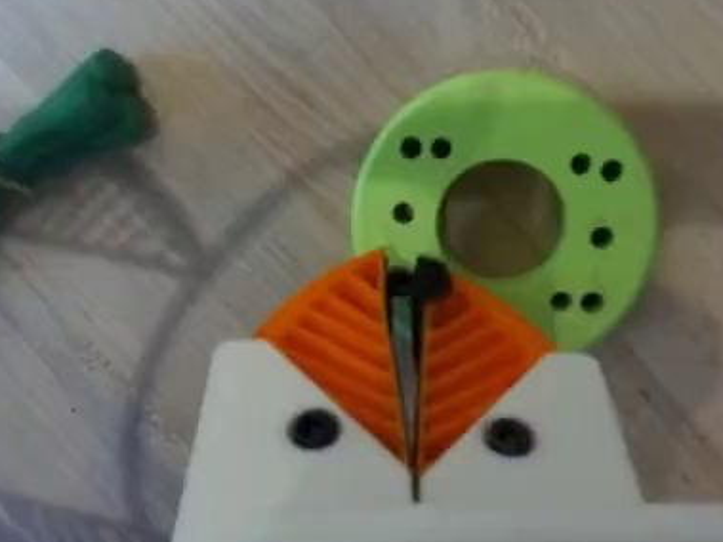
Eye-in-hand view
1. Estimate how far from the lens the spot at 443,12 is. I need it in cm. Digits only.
21.0
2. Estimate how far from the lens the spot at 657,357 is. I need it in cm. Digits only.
21.6
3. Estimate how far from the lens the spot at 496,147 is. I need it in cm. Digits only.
18.4
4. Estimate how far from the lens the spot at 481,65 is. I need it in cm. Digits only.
21.0
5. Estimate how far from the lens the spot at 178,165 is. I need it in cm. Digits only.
23.2
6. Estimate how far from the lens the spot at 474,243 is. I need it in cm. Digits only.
21.7
